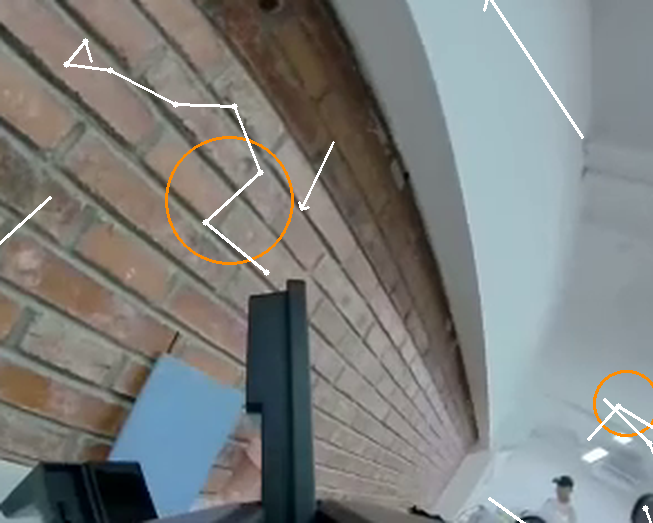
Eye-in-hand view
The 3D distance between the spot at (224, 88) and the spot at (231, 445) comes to 52 cm.
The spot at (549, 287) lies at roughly 176 cm from the camera.
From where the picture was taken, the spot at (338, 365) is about 66 cm away.
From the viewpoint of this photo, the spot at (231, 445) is 48 cm away.
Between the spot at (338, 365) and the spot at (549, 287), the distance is 165 cm.
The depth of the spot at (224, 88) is 37 cm.
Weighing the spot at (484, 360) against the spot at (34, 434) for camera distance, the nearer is the spot at (34, 434).
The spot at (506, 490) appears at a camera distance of 233 cm.
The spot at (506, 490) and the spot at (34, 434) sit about 331 cm from each other.
